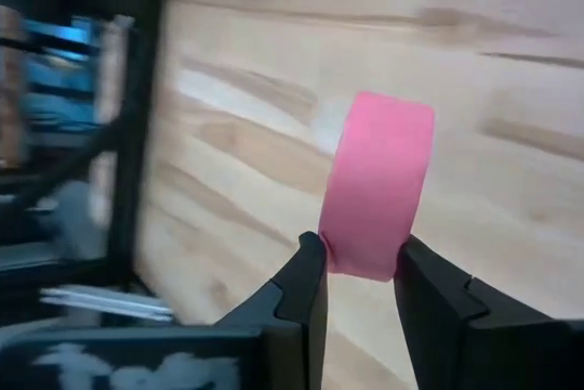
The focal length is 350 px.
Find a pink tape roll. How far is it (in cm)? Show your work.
Position in the image: (384, 147)
Endpoints: (352, 274), (396, 99)
Apparent span = √((396 − 352)² + (274 − 99)²) = 180 px
True span ≈ 5.2 cm
Depth = focal length × true span ÷ apparent span = 350 × 5.2 ÷ 180 = 10.1 cm
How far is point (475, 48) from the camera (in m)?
0.21
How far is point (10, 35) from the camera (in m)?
1.09
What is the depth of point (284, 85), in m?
0.31
